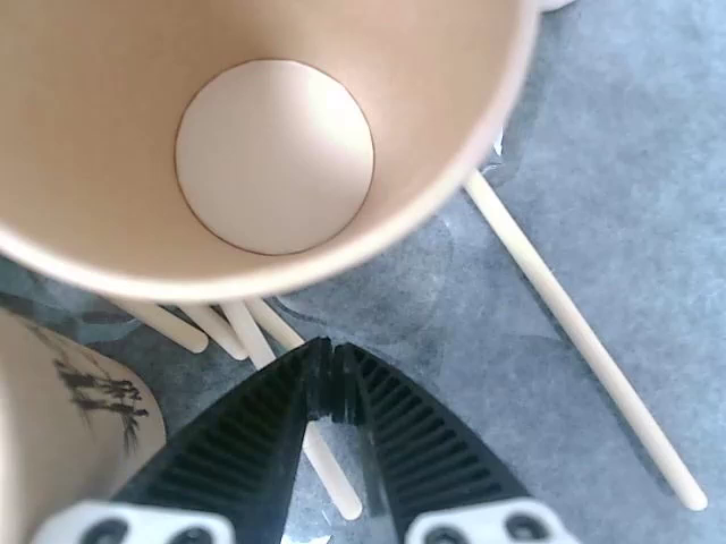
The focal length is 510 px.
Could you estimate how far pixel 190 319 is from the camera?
0.14 meters

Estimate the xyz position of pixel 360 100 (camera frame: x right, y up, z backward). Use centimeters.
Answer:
(-0.4, 4.8, -14.2)

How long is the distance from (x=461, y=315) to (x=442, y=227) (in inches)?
0.98

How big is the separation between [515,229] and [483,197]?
0.01 meters

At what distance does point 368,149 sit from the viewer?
143 millimetres

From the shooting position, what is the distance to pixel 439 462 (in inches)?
3.56

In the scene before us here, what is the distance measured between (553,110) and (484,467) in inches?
4.05

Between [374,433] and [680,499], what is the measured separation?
0.09m

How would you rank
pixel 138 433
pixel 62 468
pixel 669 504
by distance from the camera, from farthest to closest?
pixel 669 504 → pixel 138 433 → pixel 62 468

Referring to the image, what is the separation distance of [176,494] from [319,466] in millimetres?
57

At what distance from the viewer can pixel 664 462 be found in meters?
0.13

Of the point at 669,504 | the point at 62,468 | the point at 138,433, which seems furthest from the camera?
the point at 669,504

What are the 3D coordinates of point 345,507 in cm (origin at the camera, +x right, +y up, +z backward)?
(-0.7, -6.0, -13.1)

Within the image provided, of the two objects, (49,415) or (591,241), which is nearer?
(49,415)

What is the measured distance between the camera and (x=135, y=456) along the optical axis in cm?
10.3

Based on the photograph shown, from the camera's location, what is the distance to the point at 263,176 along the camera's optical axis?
144 mm

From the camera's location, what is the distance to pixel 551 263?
0.14 m

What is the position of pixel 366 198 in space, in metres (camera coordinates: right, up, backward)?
(-0.002, 0.020, -0.139)

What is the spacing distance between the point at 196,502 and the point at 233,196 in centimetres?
8.6

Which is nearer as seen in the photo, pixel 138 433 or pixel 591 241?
pixel 138 433

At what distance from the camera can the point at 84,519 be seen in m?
0.07

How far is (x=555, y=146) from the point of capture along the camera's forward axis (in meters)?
0.14
